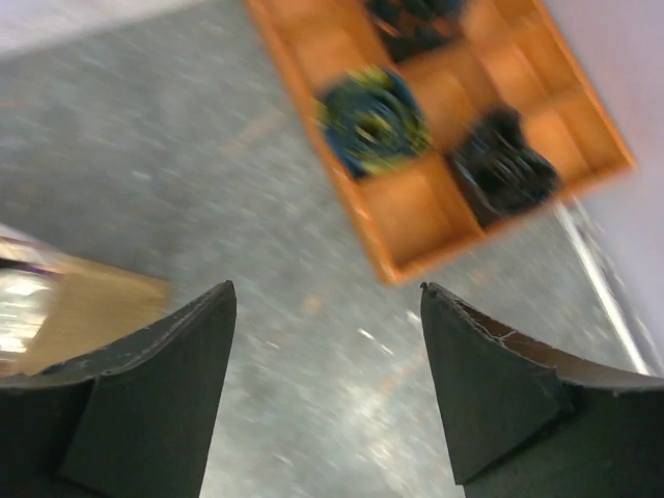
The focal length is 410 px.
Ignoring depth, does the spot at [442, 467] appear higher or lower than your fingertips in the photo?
lower
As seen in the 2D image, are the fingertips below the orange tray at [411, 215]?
yes
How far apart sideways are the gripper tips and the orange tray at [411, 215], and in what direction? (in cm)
7.9 centimeters to the right
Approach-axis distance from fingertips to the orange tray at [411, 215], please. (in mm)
192 millimeters
